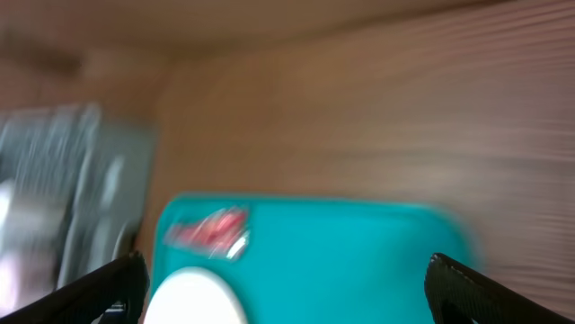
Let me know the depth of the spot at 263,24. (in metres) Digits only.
0.382

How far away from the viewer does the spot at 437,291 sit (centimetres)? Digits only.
8.7

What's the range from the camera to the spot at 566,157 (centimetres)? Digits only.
25.1

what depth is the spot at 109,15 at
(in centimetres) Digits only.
39.7

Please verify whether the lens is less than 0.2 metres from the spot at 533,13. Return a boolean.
false

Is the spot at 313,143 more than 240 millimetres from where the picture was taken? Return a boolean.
true

